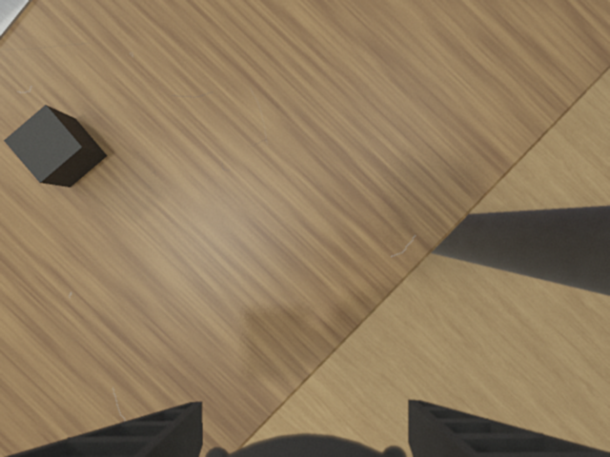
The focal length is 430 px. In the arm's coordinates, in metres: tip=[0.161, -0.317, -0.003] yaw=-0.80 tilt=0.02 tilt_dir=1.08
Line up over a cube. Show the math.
Cube: at (55, 148)
Where the gripper would land: (305, 342)
Gap right in the picture ≈ -0.121 m
Gap up in the picture ≈ 0.105 m
Picture right, in the arm's axes = (cos(yaw), sin(yaw)) = (cos(-0.80), sin(-0.80)) = (0.697, -0.717)
Picture up, in the arm's axes = (-sin(yaw), cos(yaw)) = (0.717, 0.697)
Move = gap right × picture right + gap up × picture up = -0.121 × (0.697, -0.717) + 0.105 × (0.717, 0.697) = (-0.009, 0.160) m
Target = tip + move = (0.161, -0.317) + (-0.009, 0.160) = (0.152, -0.157) m
Length of the move = √((-0.009)² + 0.160²) = 0.160 m
Lined up to begin with (within 0.02 m)? 0.160 ≥ 0.02, so no
